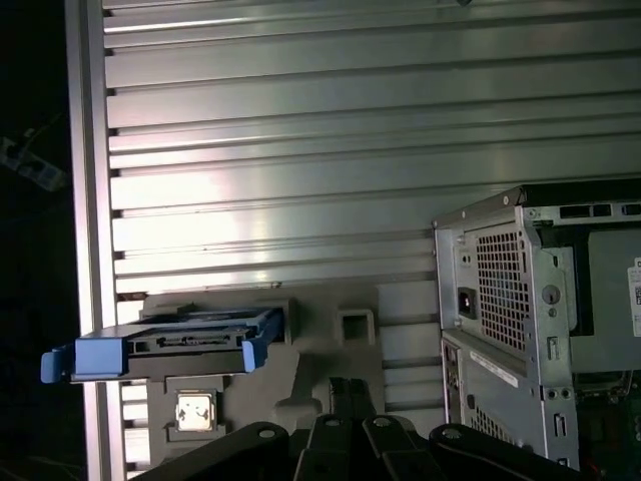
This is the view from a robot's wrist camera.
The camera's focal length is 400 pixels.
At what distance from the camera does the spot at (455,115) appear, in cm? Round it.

around 38 cm

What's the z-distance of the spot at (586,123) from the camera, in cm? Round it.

around 38 cm

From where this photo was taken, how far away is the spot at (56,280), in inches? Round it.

around 47 in

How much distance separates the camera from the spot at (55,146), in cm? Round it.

around 121 cm

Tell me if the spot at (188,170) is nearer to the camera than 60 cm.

yes

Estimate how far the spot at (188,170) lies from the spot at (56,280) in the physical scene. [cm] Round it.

around 108 cm

